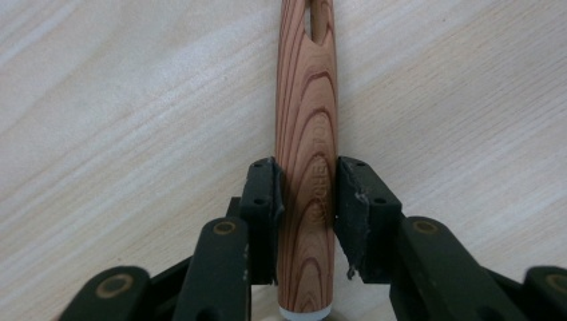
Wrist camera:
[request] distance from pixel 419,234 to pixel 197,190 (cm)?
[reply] 9.6cm
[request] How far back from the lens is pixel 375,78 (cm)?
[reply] 12.4cm
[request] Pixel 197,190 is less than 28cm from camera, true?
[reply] yes
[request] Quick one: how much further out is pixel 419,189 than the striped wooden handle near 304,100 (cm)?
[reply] 4.3cm
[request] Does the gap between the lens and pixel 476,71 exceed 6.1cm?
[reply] yes
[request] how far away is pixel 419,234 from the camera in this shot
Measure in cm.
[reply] 6.6cm
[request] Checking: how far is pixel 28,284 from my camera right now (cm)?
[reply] 13.5cm
